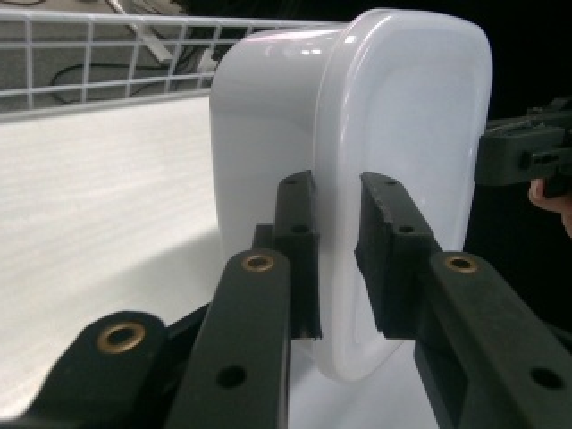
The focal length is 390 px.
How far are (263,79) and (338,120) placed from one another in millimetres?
51

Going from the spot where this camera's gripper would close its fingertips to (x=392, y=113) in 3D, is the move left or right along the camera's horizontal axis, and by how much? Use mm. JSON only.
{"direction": "right", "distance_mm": 32}

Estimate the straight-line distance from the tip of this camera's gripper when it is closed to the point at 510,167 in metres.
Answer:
0.150

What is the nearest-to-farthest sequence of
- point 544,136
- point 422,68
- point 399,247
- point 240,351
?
point 240,351 < point 399,247 < point 422,68 < point 544,136

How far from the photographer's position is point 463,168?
8.20 inches

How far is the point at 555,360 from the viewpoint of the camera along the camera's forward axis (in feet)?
0.160

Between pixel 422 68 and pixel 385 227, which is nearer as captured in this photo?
pixel 385 227

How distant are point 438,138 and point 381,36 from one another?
79 millimetres

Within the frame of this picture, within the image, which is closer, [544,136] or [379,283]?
[379,283]

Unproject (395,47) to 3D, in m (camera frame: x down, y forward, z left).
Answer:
(-0.057, 0.130, -0.038)

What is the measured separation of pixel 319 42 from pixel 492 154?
0.401 ft

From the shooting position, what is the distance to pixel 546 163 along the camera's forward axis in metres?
0.204

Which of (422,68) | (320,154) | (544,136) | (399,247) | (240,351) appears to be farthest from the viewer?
(544,136)

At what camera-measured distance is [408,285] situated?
0.268 feet

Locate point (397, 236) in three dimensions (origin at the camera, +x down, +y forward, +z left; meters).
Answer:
(0.005, 0.078, -0.023)

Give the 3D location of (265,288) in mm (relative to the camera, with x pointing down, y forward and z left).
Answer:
(13, 68, 3)

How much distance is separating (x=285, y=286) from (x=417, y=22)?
11.7 cm

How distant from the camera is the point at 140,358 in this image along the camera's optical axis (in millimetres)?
55

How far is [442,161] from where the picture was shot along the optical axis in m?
0.192

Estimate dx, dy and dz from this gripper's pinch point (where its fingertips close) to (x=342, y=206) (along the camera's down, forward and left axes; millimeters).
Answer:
(2, 19, -7)

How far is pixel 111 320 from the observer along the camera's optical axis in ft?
0.204

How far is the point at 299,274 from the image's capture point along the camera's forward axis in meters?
0.083

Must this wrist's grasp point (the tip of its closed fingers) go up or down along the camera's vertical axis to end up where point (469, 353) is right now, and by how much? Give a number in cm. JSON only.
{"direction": "down", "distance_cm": 2.5}

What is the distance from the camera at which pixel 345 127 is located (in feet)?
0.388

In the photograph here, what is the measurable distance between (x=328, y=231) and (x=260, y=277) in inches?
2.43

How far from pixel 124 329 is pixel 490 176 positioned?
20.8cm

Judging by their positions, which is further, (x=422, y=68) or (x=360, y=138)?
(x=422, y=68)
